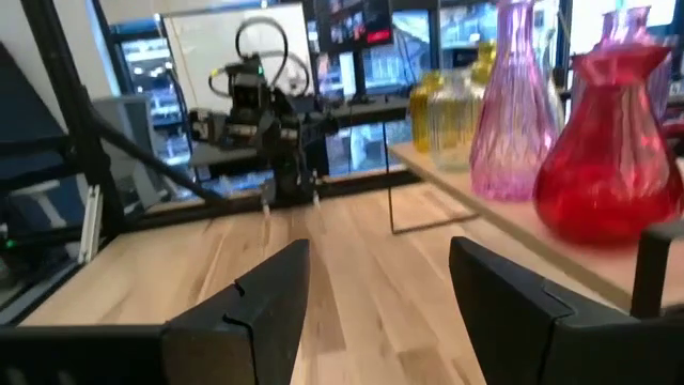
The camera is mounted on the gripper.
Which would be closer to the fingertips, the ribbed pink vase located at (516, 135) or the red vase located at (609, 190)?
The red vase.
